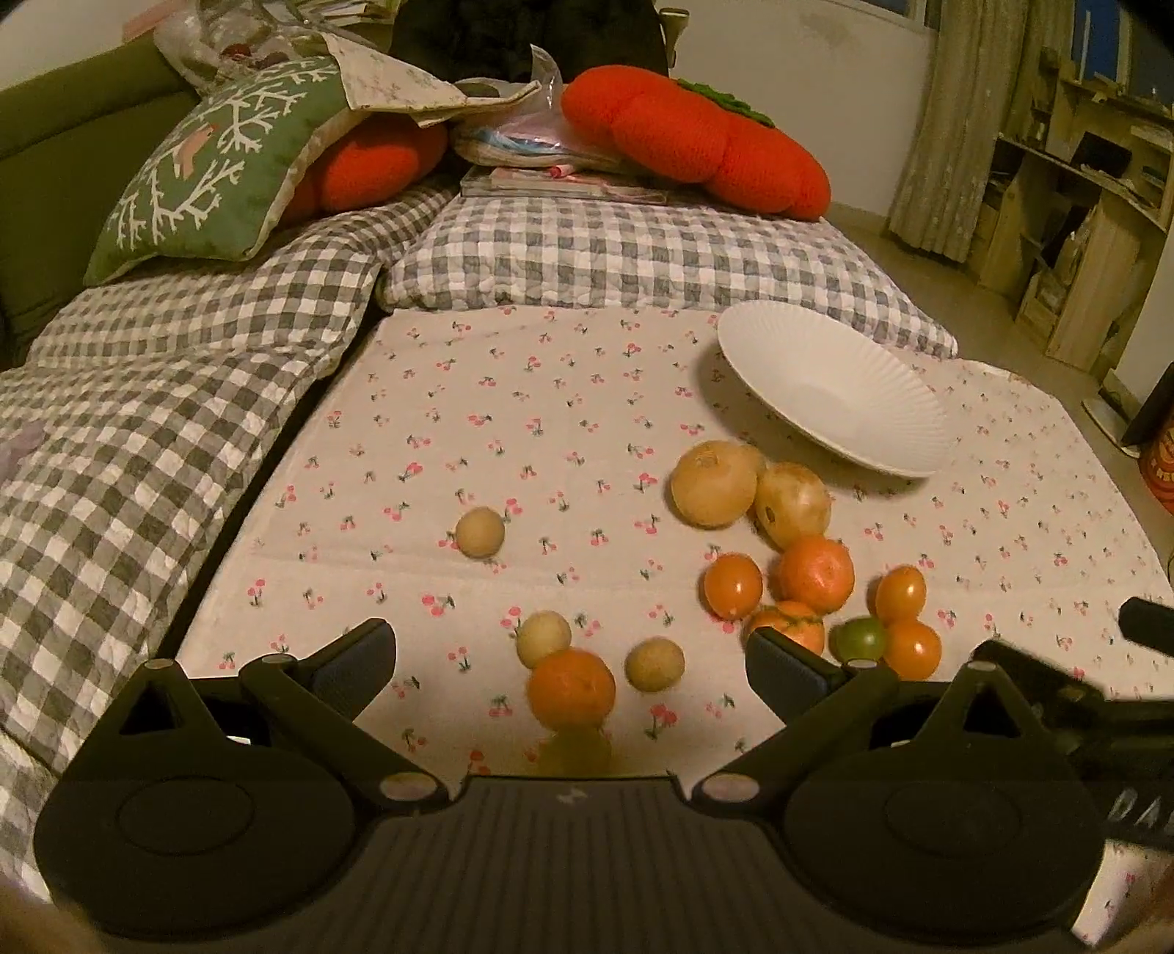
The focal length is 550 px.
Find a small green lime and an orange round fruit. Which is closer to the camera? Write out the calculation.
Small green lime: at (862, 637), depth ≈ 24.9 cm
Orange round fruit: at (572, 684), depth ≈ 22.4 cm
Comparison: 22.4 < 24.9
Closer: orange round fruit
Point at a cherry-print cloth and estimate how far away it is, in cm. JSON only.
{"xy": [560, 422], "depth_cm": 39.0}
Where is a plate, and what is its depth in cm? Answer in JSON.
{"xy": [829, 379], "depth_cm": 42.9}
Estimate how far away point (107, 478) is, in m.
0.253
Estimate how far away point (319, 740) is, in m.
0.068
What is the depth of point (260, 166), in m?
0.400
